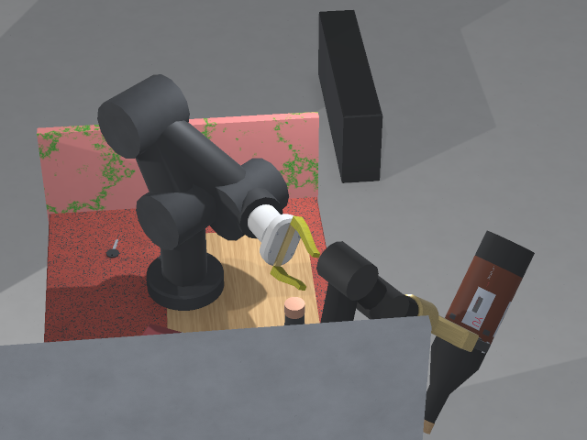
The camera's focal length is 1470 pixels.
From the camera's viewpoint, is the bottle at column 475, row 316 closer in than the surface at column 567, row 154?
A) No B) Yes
B
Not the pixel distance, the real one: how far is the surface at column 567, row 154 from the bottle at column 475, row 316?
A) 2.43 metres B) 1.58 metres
A
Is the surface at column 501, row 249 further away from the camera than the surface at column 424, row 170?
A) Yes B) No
B
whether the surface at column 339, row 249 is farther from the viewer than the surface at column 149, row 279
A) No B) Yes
A
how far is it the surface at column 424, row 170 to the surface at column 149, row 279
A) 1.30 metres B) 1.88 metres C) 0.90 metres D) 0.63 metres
B
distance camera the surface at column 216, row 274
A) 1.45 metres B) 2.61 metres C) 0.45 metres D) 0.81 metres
B
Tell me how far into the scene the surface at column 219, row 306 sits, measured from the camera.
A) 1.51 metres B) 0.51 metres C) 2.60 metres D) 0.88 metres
C
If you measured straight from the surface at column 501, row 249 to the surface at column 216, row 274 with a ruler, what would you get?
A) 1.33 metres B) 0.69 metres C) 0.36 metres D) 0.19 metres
B
